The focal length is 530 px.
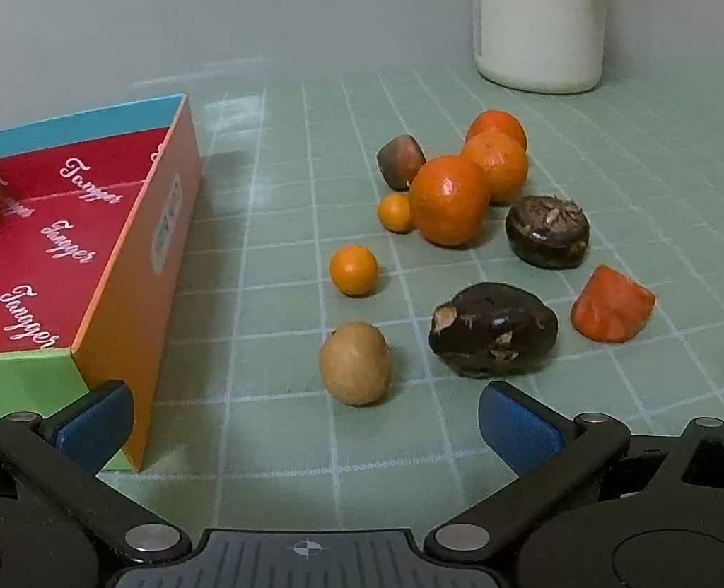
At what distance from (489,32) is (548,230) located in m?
0.29

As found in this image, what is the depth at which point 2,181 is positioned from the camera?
12.13 inches

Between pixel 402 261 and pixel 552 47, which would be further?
pixel 552 47

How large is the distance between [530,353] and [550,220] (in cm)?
8.4

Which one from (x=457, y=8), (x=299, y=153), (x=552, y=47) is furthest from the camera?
(x=457, y=8)

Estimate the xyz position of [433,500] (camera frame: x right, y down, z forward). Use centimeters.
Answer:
(2.3, 6.2, 15.1)

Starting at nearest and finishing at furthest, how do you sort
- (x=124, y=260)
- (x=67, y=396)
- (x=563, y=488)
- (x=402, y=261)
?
(x=563, y=488) → (x=67, y=396) → (x=124, y=260) → (x=402, y=261)

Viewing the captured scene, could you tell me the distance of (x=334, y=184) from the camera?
1.041 ft

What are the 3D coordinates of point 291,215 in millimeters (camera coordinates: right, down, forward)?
(-39, -43, 291)

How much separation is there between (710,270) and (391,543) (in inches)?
9.62

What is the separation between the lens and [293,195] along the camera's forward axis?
12.17 inches

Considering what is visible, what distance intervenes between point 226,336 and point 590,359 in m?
0.15

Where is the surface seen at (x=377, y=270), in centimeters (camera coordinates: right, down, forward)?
(0.7, -1.0, 22.6)

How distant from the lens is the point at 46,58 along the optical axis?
481 millimetres

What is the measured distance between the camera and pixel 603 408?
0.567ft

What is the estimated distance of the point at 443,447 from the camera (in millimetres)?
166

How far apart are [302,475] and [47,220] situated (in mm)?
253

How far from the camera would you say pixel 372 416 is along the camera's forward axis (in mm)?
179

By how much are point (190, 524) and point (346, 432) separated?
6.0cm

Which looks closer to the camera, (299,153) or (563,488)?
(563,488)

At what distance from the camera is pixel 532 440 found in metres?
0.11

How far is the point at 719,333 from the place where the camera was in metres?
0.19

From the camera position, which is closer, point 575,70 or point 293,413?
point 293,413
